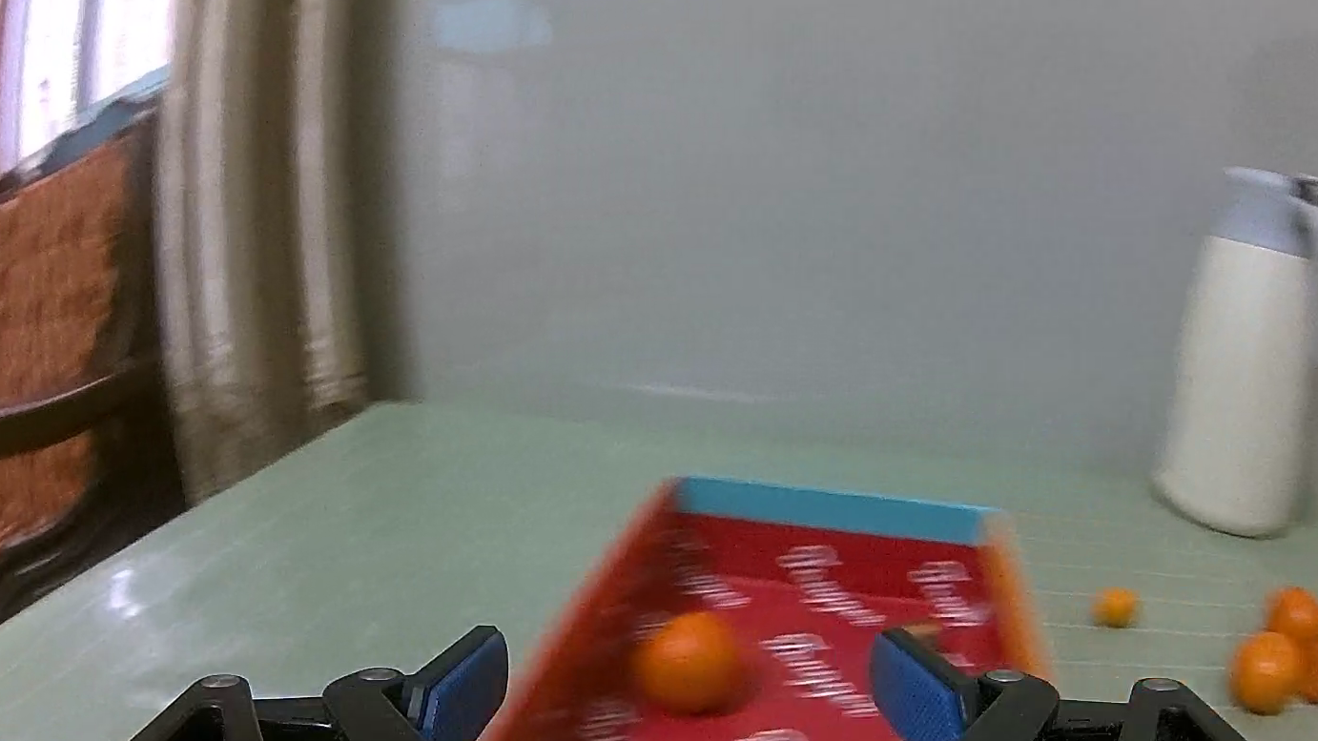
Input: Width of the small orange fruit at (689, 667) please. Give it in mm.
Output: 44 mm
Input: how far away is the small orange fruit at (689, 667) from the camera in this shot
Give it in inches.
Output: 10.7 in
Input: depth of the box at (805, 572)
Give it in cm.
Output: 36.9 cm
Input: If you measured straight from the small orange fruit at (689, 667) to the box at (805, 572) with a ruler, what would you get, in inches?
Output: 4.6 in
